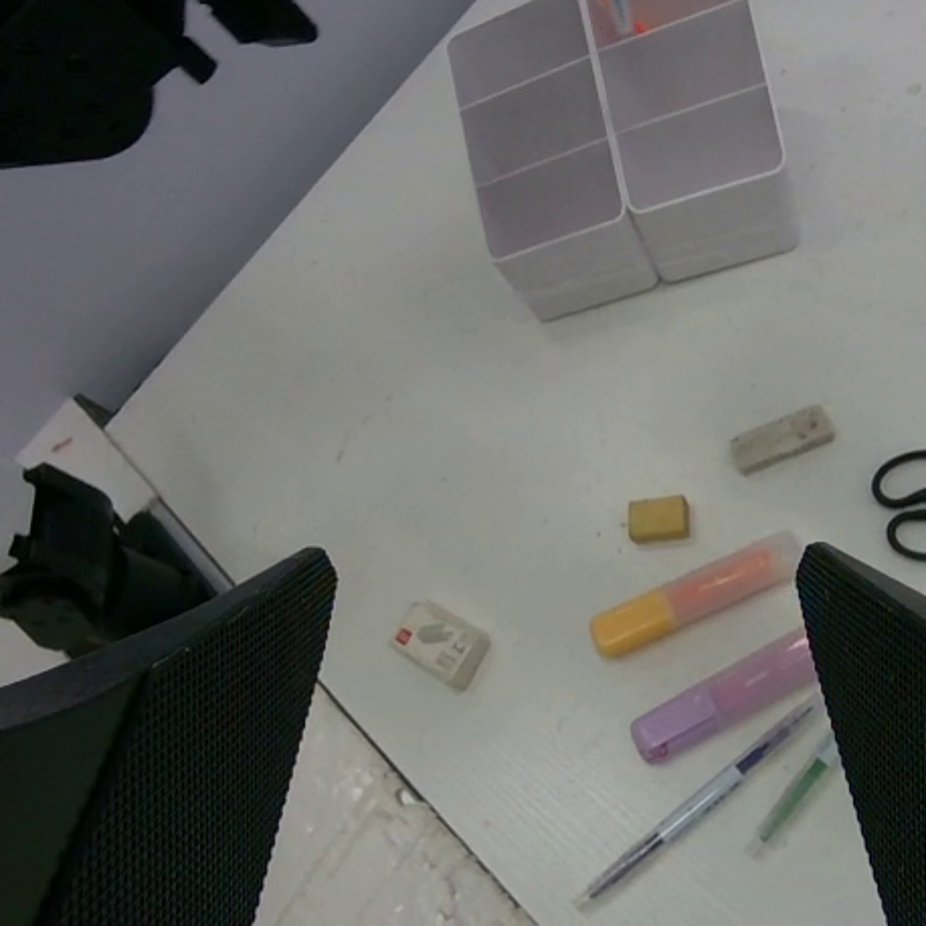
> To tap the purple highlighter located at 773,672 on the edge nearest to the gripper, which edge should the gripper aim for, left or right as seen by the camera?
Left
> Is it untrue that the orange highlighter located at 765,563 is not left of the white labelled eraser located at 431,637?
No
> Is less or more of the purple highlighter located at 773,672 found on the photo's right half than on its left half?
More
> Someone behind the camera has a finger on the orange highlighter located at 765,563. Should I tell them to slide it left or right to reach the white labelled eraser located at 431,637?
Left
> Scanning the photo from its right edge to its left, does the centre come after or before the beige eraser located at 801,431?
After
